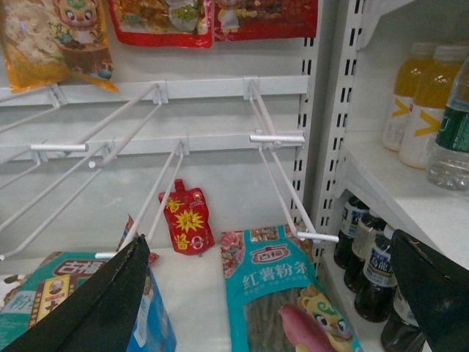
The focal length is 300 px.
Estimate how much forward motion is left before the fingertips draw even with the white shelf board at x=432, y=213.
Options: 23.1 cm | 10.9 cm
23.1 cm
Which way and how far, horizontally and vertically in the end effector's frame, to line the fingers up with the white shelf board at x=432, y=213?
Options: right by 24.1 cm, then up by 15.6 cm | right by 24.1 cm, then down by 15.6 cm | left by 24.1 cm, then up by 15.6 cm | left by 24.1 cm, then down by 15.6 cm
right by 24.1 cm, then down by 15.6 cm
